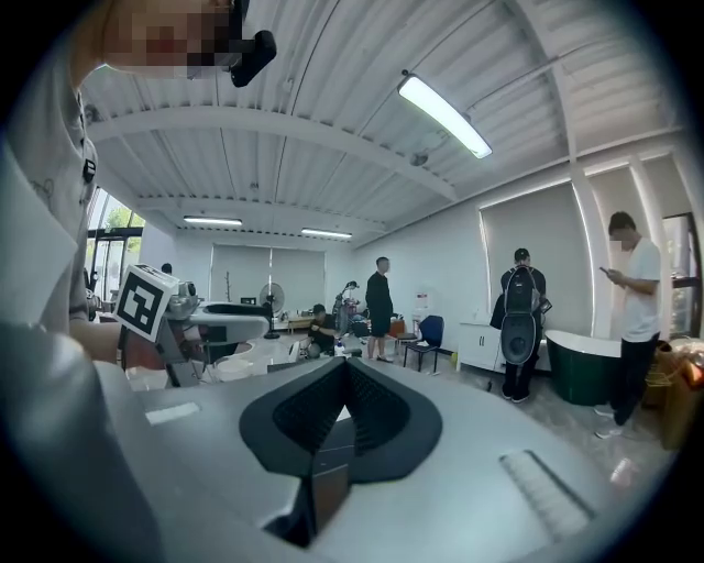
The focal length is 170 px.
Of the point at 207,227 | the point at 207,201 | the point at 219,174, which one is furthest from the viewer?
the point at 207,227

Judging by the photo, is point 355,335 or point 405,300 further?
point 355,335

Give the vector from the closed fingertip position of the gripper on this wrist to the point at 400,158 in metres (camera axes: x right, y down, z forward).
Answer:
(0.608, -1.510, 1.633)

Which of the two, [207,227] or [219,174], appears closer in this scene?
[219,174]

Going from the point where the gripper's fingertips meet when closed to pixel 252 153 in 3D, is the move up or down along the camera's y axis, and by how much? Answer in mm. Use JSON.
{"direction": "up", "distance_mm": 1564}

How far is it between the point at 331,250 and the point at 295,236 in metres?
1.210

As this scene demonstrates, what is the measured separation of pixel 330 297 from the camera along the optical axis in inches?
205.44

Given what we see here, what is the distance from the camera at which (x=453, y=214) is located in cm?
262.0

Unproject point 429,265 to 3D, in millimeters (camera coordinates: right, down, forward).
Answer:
(1527, -243, 3090)

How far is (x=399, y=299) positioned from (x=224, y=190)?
4.115 metres

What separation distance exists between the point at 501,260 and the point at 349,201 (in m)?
2.739

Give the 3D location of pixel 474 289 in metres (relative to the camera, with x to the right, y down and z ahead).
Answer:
(1.985, 0.192, 2.333)

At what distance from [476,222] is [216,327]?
3.195 meters

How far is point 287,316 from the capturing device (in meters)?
4.624

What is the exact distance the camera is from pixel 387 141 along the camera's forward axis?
1.532 m

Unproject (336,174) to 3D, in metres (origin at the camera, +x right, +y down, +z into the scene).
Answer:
(-0.225, -1.481, 2.148)

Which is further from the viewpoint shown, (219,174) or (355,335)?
(355,335)

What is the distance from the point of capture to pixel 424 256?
10.526 ft

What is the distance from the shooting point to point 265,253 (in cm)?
448.9

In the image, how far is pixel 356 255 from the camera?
5.448 meters

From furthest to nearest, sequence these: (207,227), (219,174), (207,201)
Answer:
(207,227)
(207,201)
(219,174)

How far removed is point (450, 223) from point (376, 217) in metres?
1.595

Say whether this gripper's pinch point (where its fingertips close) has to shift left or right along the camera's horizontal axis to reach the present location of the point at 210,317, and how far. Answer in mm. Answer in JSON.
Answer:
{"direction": "left", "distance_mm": 149}

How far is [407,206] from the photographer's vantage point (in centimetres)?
307.2

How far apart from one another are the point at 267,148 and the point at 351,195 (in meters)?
1.536

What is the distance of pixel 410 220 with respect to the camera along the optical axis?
10.871 feet

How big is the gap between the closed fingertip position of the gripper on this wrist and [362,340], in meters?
3.163
